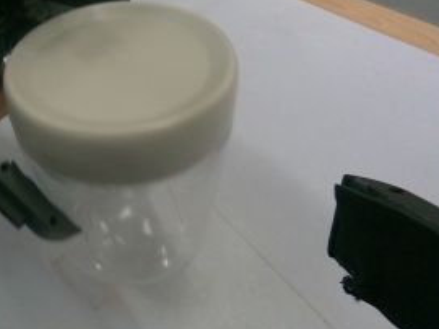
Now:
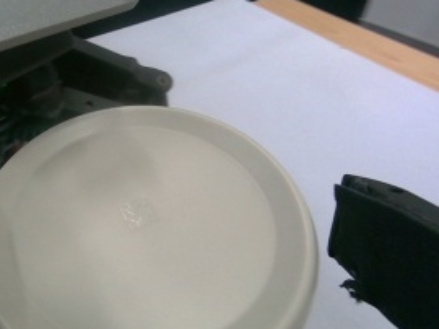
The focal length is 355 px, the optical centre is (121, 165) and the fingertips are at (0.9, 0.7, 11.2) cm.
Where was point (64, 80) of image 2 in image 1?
out of view
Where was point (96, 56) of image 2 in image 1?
out of view
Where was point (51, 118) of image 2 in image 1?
[39, 20]
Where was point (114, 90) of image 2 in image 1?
[84, 3]
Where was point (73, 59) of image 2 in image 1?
out of view
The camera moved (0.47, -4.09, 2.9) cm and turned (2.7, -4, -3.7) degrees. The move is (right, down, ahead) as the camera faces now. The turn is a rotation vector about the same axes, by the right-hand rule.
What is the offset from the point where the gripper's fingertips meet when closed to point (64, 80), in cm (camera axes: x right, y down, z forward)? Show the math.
Match in image 1: out of view, so can't triangulate
Depth ≈ 13.1 cm
Right of the camera = (x - centre x) · depth / focal length = (64 - 121) · 13.1 / 355 = -2.1 cm
Down from the camera = (y - centre y) · depth / focal length = (80 - 165) · 13.1 / 355 = -3.1 cm
Offset = (right, down, depth) - fingertips = (-2.1, -3.1, 13.1) - (0.9, 0.7, 11.2) = (-3.0, -3.8, 1.9) cm
Would the fingertips close on that exact spot? no
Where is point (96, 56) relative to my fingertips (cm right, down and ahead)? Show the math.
Match in image 1: out of view, so can't triangulate
Depth ≈ 12.8 cm
Right of the camera = (x - centre x) · depth / focal length = (96 - 121) · 12.8 / 355 = -0.9 cm
Down from the camera = (y - centre y) · depth / focal length = (56 - 165) · 12.8 / 355 = -3.9 cm
Offset = (right, down, depth) - fingertips = (-0.9, -3.9, 12.8) - (0.9, 0.7, 11.2) = (-1.8, -4.6, 1.6) cm
Would the fingertips close on that exact spot? no
